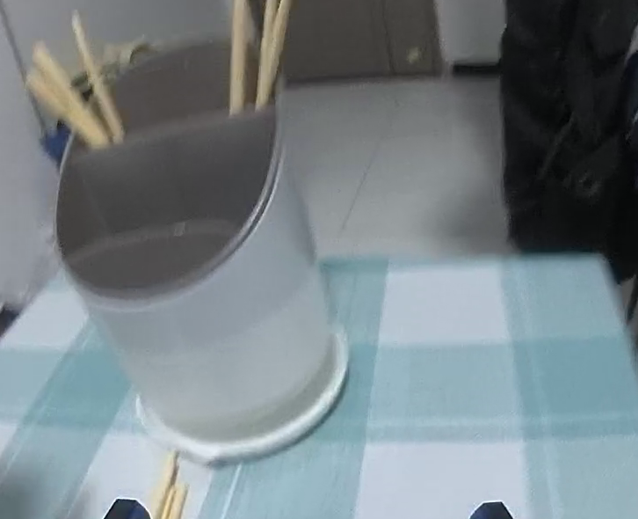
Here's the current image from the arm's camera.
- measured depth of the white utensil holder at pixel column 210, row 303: 0.20 m.
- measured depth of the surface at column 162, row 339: 0.20 m.
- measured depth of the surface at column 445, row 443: 0.23 m.
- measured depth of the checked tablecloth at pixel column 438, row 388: 0.26 m.
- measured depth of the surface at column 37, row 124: 1.25 m.
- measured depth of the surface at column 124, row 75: 0.25 m.
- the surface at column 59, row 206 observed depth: 0.22 m.
